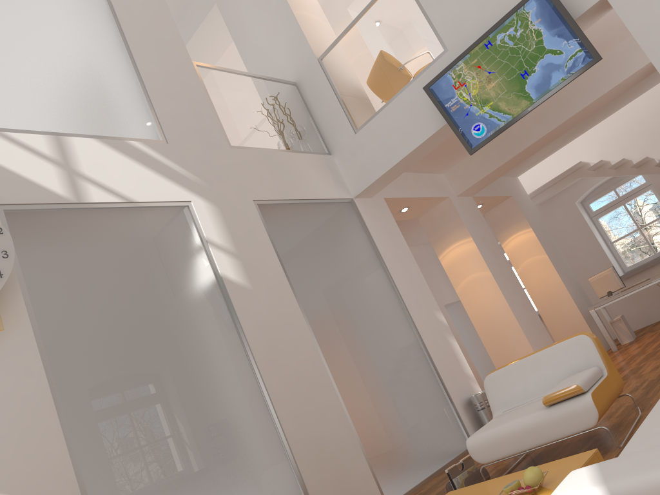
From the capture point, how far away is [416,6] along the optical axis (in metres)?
5.94

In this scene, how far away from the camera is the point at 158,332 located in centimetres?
413

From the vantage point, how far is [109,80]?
5.05 m

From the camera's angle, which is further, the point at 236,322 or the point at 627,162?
the point at 627,162

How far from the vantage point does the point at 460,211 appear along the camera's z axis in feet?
27.4

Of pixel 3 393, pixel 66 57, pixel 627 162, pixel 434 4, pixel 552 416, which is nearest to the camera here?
pixel 3 393

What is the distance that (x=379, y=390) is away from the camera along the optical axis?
5347 millimetres

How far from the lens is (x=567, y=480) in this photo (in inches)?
61.9

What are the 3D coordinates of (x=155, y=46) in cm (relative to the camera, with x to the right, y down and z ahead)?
(-173, -199, 566)

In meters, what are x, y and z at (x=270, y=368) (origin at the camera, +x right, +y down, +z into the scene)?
(-0.48, 0.98, 4.60)

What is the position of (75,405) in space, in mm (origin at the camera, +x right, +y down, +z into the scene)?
(-1561, 969, 3500)

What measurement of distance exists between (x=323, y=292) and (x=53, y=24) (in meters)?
3.36

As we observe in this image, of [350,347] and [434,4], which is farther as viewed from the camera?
[434,4]

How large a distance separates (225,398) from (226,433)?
10.1 inches

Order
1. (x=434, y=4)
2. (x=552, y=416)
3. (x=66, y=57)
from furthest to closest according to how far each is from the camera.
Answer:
1. (x=434, y=4)
2. (x=66, y=57)
3. (x=552, y=416)

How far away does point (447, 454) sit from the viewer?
5531mm

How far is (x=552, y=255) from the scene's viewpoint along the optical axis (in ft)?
32.3

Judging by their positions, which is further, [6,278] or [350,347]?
[350,347]

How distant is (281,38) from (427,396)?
15.3 feet

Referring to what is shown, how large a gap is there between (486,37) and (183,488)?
4437mm

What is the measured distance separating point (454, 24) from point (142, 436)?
464 cm

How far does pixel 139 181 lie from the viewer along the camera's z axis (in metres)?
4.68

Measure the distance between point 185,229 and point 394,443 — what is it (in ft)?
8.65
